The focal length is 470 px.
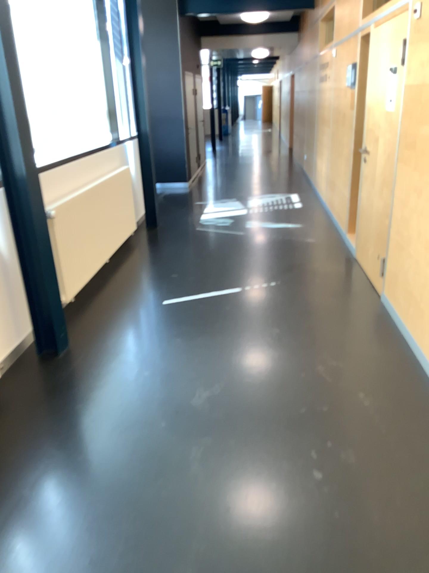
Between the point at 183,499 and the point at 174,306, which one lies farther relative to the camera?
the point at 174,306

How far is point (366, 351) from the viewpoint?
301 cm

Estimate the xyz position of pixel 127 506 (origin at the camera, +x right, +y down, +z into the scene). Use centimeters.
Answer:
(-35, 92, 192)

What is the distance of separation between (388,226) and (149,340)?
1930 mm

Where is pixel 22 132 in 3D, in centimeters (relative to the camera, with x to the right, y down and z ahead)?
(-112, -86, 275)

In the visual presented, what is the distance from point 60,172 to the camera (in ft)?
12.7

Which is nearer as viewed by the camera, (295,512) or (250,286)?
(295,512)

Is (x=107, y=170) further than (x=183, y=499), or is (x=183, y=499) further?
(x=107, y=170)

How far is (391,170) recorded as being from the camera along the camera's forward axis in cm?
338

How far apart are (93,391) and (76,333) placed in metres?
0.79

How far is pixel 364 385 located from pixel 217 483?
1.09 meters

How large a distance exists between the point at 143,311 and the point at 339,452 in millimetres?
1996

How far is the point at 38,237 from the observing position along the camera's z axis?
2.86 metres

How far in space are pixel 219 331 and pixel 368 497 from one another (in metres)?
1.63

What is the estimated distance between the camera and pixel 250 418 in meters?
2.42

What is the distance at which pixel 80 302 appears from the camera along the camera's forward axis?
3.91 metres

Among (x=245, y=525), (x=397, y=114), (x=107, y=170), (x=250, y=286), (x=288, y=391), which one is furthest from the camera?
(x=107, y=170)

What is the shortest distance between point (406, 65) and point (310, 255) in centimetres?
209

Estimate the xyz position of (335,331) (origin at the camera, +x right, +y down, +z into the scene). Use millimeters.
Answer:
(846, 355, 3275)

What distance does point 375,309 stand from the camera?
11.7 ft

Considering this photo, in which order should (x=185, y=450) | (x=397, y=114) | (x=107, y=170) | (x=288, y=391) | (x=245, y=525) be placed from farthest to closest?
(x=107, y=170) → (x=397, y=114) → (x=288, y=391) → (x=185, y=450) → (x=245, y=525)

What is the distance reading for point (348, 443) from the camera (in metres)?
2.23

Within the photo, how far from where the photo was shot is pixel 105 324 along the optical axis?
3.52 meters
